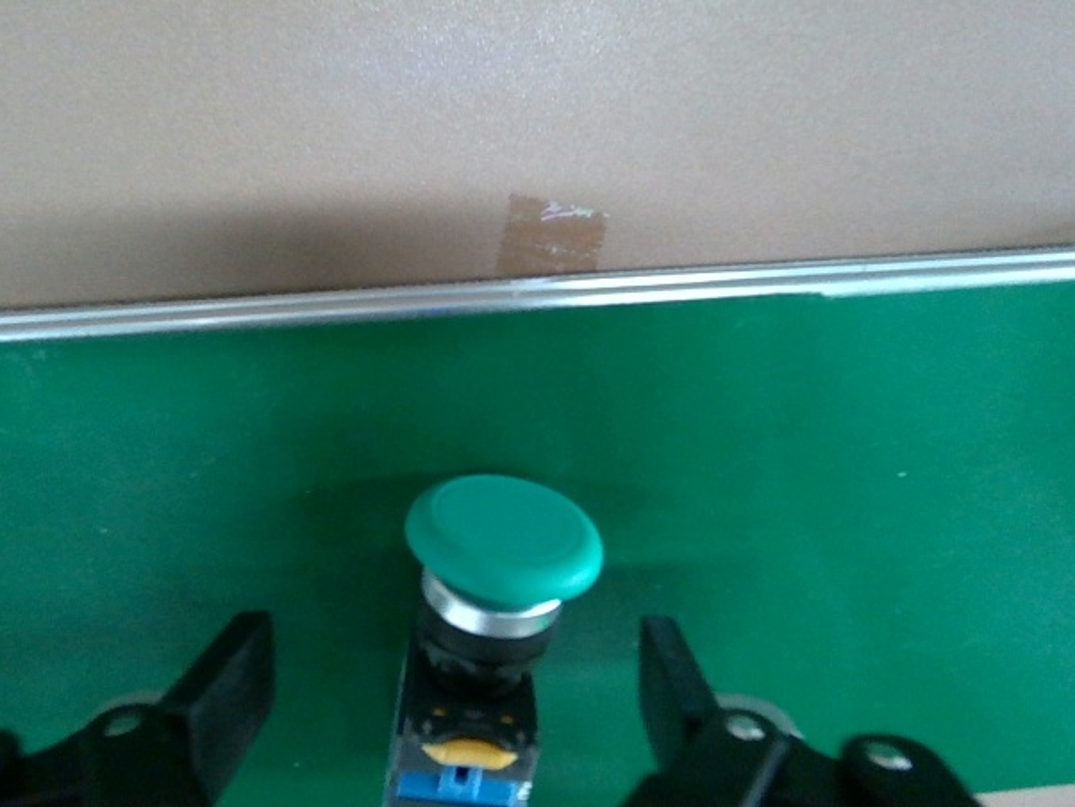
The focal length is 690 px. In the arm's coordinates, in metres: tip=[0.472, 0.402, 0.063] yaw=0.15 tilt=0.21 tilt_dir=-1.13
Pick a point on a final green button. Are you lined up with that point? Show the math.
Final green button: pixel (502, 547)
Spot straight below the gripper: (462, 639)
Error right in the image ≈ 0.009 m
Error up in the image ≈ 0.036 m
Image right, in the arm's axes = (cos(yaw), sin(yaw)) = (cos(0.15), sin(0.15)) = (0.989, 0.149)
Image up, in the arm's axes = (-sin(yaw), cos(yaw)) = (-0.149, 0.989)
Move = error right × image right + error up × image up = 0.009 × (0.989, 0.149) + 0.036 × (-0.149, 0.989) = (0.004, 0.037) m
Target = tip + move = (0.472, 0.402) + (0.004, 0.037) = (0.476, 0.439) m
Length of the move = √(0.004² + 0.037²) = 0.037 m
Lined up (within 0.02 m)? 0.037 ≥ 0.02, so no
